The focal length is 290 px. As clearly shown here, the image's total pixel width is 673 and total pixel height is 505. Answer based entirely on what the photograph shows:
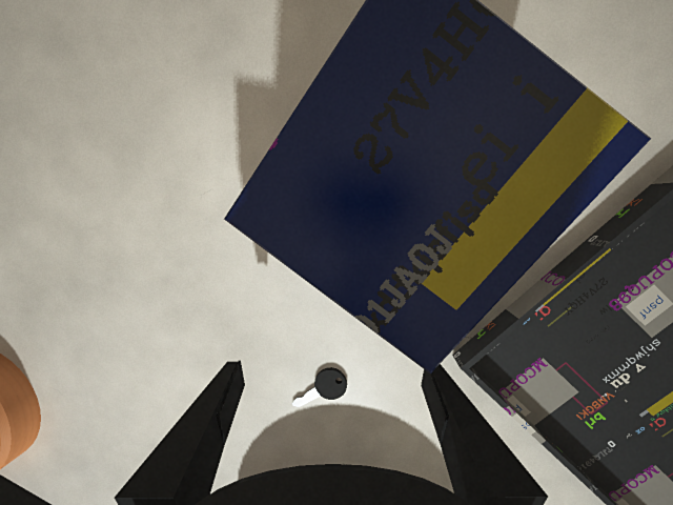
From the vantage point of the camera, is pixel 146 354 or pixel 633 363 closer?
pixel 633 363

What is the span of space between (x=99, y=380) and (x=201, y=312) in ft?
0.292

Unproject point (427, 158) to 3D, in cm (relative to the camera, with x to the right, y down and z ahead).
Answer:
(2.0, -2.1, 6.3)

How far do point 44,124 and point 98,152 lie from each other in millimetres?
34

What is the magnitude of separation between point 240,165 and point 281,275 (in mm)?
64

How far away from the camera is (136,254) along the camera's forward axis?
0.171 meters

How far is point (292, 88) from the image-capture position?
147 mm

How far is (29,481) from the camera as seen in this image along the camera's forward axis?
0.685ft

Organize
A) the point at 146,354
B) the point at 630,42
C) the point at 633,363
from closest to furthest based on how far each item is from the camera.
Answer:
the point at 630,42 → the point at 633,363 → the point at 146,354

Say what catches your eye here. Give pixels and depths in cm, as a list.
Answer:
- box (430, 169): 6.3 cm
- key (324, 386): 17.0 cm

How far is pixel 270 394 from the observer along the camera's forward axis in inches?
7.01

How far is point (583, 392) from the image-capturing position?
0.156m

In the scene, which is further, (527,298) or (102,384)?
(102,384)

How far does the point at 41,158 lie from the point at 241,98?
125mm

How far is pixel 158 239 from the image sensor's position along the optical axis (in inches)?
6.60

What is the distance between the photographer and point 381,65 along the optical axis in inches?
2.38

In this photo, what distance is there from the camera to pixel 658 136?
0.444 ft

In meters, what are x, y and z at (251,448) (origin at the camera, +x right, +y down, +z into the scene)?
(-0.055, 0.127, 0.186)
